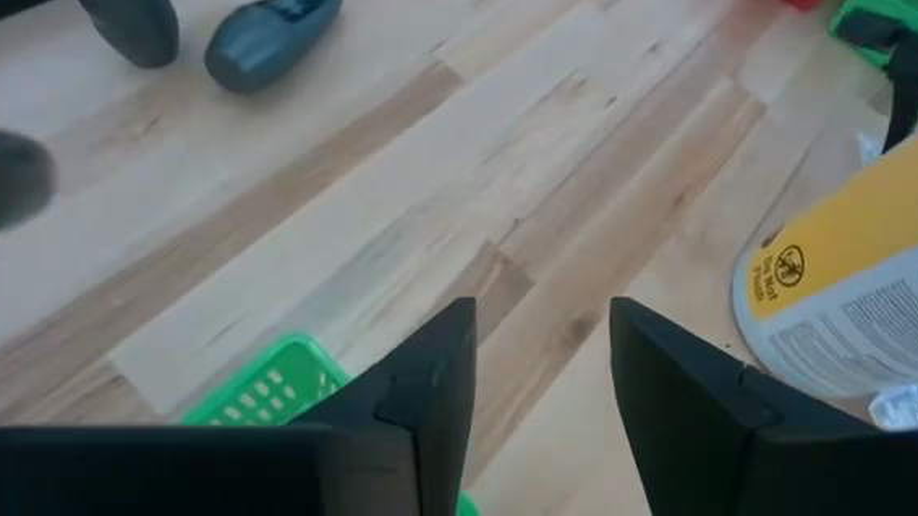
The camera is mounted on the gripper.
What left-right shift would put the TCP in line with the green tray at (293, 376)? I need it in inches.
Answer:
4.0 to the left
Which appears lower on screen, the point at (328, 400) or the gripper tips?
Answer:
the point at (328, 400)
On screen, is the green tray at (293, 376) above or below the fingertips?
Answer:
below
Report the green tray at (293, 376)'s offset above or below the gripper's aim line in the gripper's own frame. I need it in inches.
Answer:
3.3 down
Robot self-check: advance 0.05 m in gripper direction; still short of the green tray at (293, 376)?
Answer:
yep
